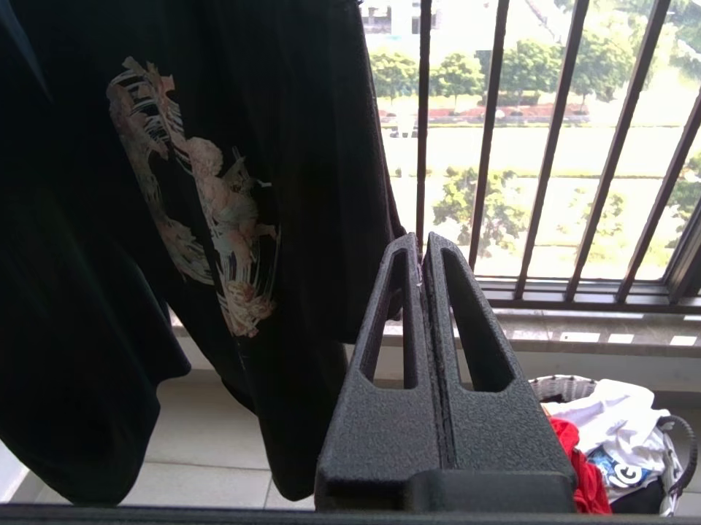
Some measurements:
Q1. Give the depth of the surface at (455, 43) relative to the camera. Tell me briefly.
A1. Along the camera's viewing axis, the surface at (455, 43) is 81.2 centimetres out.

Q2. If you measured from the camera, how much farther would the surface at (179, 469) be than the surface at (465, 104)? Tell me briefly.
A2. In this image, the surface at (179, 469) is behind the surface at (465, 104) by roughly 36.1 centimetres.

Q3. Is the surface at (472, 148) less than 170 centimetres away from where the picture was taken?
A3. Yep

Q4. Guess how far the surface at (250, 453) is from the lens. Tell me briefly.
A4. The surface at (250, 453) has a depth from the camera of 125.6 centimetres.

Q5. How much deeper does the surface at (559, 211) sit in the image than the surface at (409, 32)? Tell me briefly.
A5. Relative to the surface at (409, 32), the surface at (559, 211) is further back by 21.4 centimetres.

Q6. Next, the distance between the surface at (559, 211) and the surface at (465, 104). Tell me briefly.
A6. The 3D distance between the surface at (559, 211) and the surface at (465, 104) comes to 33.9 centimetres.

